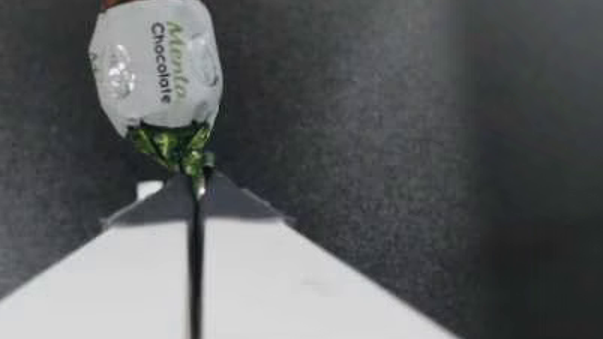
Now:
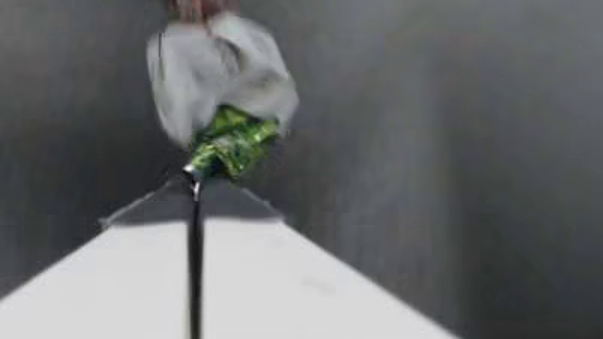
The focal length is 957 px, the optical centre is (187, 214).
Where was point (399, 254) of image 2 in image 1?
[404, 127]
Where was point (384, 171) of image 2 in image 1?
[391, 37]
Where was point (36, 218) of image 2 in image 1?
[23, 90]
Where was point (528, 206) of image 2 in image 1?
[542, 74]
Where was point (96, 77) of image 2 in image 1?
out of view
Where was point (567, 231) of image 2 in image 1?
[582, 102]
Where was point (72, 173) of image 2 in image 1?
[60, 40]
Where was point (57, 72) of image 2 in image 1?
out of view
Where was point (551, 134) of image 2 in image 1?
out of view
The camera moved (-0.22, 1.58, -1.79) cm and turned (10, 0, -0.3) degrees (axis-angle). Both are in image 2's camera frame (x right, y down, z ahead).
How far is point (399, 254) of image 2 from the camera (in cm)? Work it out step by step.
In image 1: (404, 127)
Lens distortion: small
Corrected for the turn = (404, 127) rotated by (-10, 0, 0.3) degrees = (404, 296)
Disparity in y = 296 - 254 = 42 px
Pixels from centre = 296 - 214 = 82 px
Depth = (focal length * move down - pixels from centre * move ahead) / disparity = (957 * 1.58 - 82 * (-1.79)) / 42 = (1512.06 - (-146.78)) / 42 = 1658.84 / 42 = 39.5 cm
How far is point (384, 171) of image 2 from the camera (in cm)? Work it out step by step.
In image 1: (391, 37)
Lens distortion: small
Corrected for the turn = (391, 37) rotated by (-10, 0, 0.3) degrees = (388, 207)
Disparity in y = 207 - 171 = 36 px
Pixels from centre = 207 - 214 = -7 px
Depth = (focal length * move down - pixels from centre * move ahead) / disparity = (957 * 1.58 - (-7) * (-1.79)) / 36 = (1512.06 - 12.53) / 36 = 1499.53 / 36 = 41.7 cm
